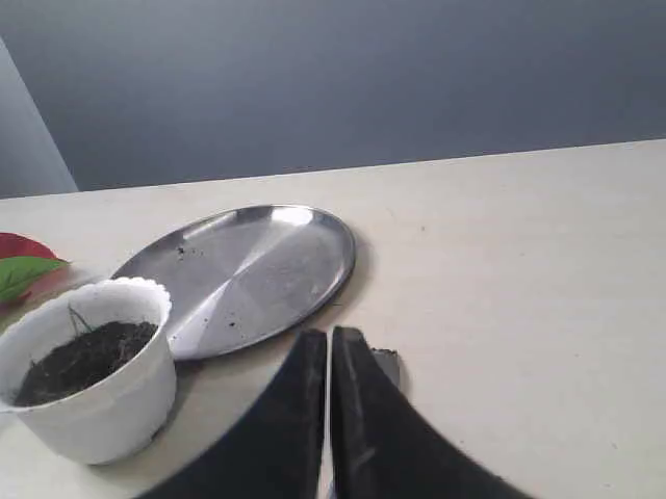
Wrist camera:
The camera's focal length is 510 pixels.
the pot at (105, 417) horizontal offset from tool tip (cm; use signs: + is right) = -13.7
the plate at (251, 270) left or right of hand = left
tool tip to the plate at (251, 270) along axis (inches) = 14.6
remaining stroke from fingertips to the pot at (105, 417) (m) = 0.158
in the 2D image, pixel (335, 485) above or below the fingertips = below
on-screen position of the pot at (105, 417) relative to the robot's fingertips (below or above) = below
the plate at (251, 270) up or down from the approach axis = down
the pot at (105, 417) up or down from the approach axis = down
